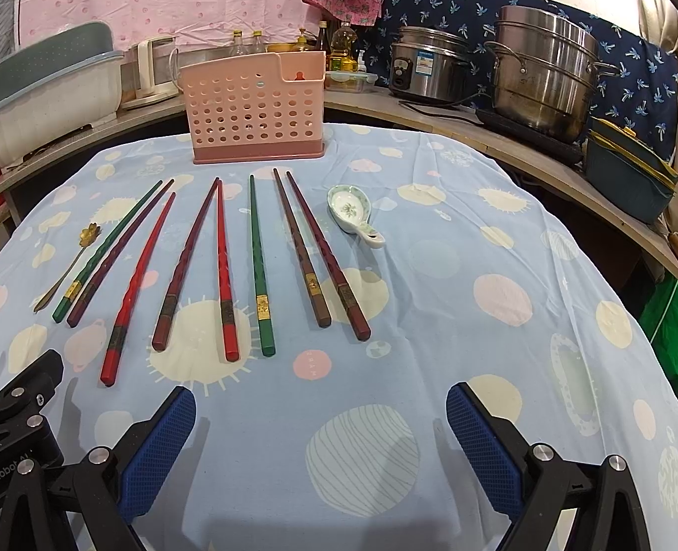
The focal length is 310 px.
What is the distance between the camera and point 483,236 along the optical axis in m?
0.253

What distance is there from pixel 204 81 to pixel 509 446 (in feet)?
1.459

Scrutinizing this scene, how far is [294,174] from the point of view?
1.115 ft

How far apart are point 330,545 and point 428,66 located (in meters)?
1.019

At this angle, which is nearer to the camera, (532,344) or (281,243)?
(532,344)

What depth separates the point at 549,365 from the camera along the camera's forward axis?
0.494 ft

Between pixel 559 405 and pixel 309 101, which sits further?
pixel 309 101

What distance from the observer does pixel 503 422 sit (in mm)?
79

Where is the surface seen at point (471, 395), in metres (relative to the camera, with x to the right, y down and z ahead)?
(0.048, 0.042, 0.098)

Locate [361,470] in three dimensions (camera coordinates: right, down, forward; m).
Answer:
(0.010, 0.079, 0.108)

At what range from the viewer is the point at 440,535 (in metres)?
0.084

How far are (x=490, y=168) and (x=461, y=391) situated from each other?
0.393m

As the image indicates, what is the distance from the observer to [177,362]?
143 mm

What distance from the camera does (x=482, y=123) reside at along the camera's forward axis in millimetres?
690

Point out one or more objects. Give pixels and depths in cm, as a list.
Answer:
- white ceramic spoon (353,215): 26.6 cm

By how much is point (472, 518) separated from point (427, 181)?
329 mm

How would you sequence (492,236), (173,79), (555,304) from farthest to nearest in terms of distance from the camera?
(173,79), (492,236), (555,304)

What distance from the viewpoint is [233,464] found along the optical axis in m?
0.106
